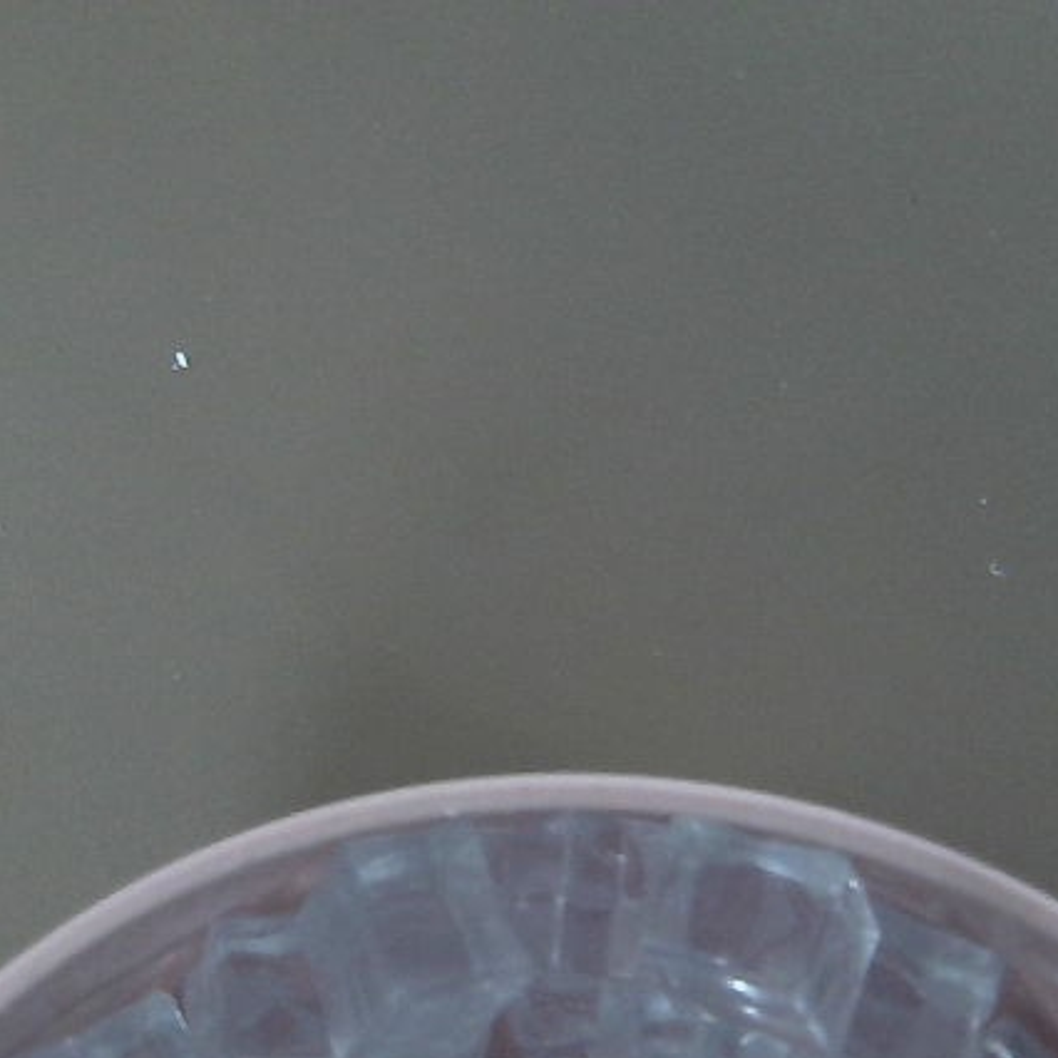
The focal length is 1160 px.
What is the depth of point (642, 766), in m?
0.22
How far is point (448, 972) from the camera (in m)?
0.15
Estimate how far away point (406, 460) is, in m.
0.22
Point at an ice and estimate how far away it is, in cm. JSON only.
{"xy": [761, 932], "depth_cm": 15.0}
